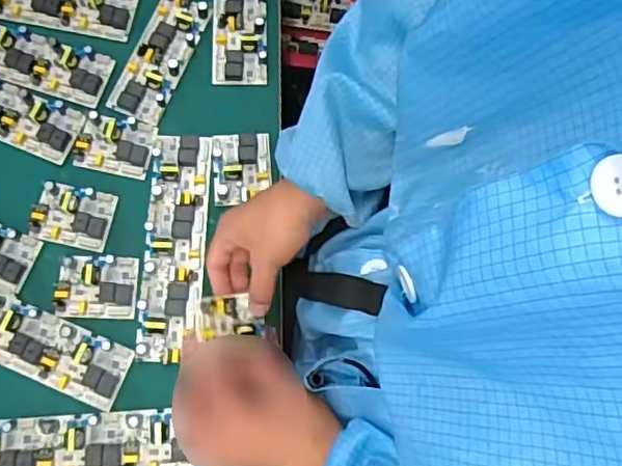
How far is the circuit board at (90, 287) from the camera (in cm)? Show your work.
Edge pixels: (54, 287), (138, 287)
Physical span ≈ 8.4 cm
Span in pixels = 138 − 54 = 84 px
Focal length ≈ 610 px
Depth = focal length × physical span / span in pixels = 610 × 8.4 / 84 = 61.0 cm
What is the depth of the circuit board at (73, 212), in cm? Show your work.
Edge pixels: (33, 206), (111, 227)
Physical span ≈ 8.5 cm
Span in pixels = √((111 − 33)² + (227 − 206)²) = 81 px
Depth = focal length × physical span / span in pixels = 610 × 8.5 / 81 = 64.0 cm
